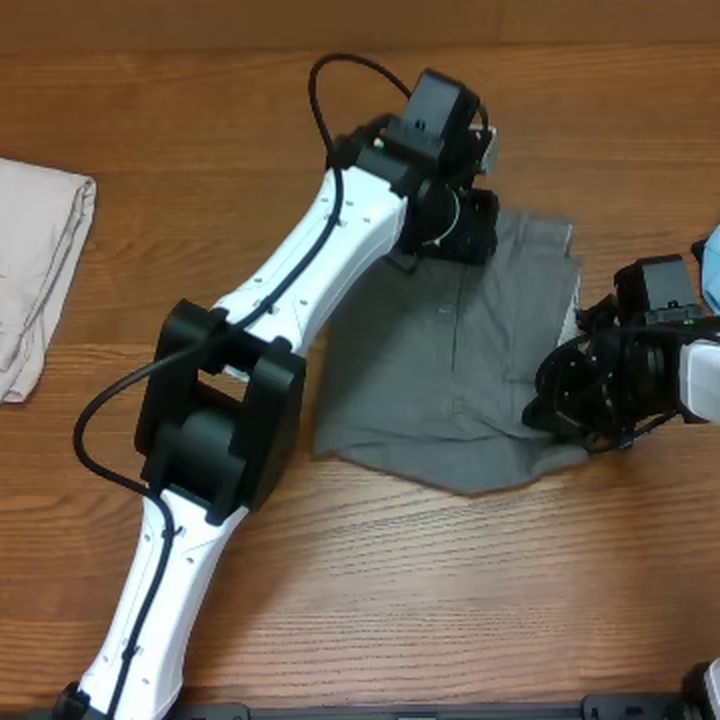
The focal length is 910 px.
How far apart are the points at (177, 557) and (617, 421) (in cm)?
40.8
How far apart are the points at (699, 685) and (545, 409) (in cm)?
25.7
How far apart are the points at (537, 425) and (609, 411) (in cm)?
9.8
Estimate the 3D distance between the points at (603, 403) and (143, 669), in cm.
43.8
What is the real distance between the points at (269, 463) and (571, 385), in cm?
35.8
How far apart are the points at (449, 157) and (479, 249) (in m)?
0.102
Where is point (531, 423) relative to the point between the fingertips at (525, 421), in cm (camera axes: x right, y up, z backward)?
0.2, -0.1, 2.1
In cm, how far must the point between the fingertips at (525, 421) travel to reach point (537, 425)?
3.6
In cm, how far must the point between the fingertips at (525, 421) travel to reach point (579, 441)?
8.2
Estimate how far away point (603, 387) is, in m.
0.804
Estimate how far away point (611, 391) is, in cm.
79.6
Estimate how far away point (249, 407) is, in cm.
55.8
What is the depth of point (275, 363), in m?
0.548
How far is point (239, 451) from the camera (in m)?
0.572
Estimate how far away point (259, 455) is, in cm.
56.7
